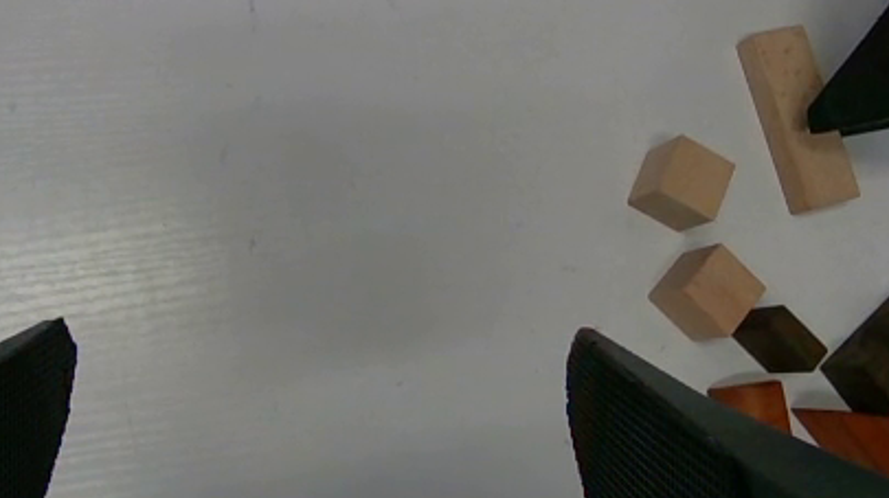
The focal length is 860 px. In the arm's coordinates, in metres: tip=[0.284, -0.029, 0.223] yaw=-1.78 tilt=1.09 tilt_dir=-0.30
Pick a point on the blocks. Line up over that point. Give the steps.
Blocks: at (707, 290)
Where the gripper would land: (249, 382)
Error right in the image ≈ 0.194 m
Error up in the image ≈ 0.041 m
Image right, in the arm's axes = (cos(yaw), sin(yaw)) = (cos(-1.78), sin(-1.78)) = (-0.208, -0.978)
Image up, in the arm's axes = (-sin(yaw), cos(yaw)) = (0.978, -0.208)
Move = error right * image right + error up * image up = 0.194 * (-0.208, -0.978) + 0.041 * (0.978, -0.208) = (0.000, -0.198) m
Target = tip + move = (0.284, -0.029) + (0.000, -0.198) = (0.284, -0.227) m
Distance to move = sqrt(0.000^2 + (-0.198)^2) = 0.198 m
Lined up before moving (within 0.02 m)? 0.198 >= 0.02, so no
